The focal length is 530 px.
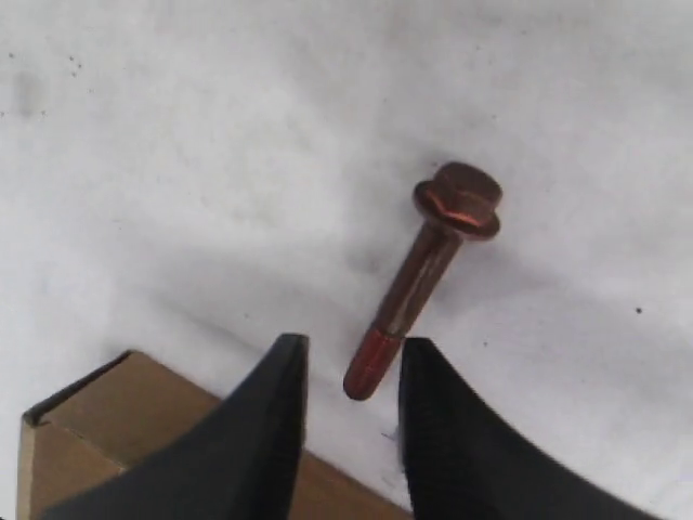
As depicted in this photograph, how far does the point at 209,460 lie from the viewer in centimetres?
7.1

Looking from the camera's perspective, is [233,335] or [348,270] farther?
[233,335]

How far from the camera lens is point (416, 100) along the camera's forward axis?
12.6 centimetres

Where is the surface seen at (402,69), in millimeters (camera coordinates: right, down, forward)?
(13, -39, 125)

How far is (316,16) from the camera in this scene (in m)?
0.128

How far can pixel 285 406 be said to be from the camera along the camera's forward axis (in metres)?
0.094

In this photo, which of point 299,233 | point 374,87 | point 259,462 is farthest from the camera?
point 299,233

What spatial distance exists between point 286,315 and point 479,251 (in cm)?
6.2

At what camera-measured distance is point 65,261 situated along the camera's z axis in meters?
0.189

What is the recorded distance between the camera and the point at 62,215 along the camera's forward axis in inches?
7.15

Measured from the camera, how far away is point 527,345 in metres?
0.137

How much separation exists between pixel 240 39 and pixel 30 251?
117 mm

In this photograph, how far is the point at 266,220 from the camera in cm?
15.3

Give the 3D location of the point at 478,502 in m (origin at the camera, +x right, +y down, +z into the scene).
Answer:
(0.015, 0.031, 0.062)

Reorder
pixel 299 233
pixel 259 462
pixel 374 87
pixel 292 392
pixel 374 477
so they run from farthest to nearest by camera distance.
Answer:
1. pixel 374 477
2. pixel 299 233
3. pixel 374 87
4. pixel 292 392
5. pixel 259 462

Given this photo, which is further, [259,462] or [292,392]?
[292,392]

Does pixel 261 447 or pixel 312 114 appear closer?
pixel 261 447

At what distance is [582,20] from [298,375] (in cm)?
9.1

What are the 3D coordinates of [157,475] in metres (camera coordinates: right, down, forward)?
(-0.024, 0.030, 0.067)

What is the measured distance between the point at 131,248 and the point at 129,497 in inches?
4.94

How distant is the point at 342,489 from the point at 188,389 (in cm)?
6.2

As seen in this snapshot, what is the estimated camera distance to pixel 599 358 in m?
0.131

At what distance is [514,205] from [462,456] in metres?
0.069
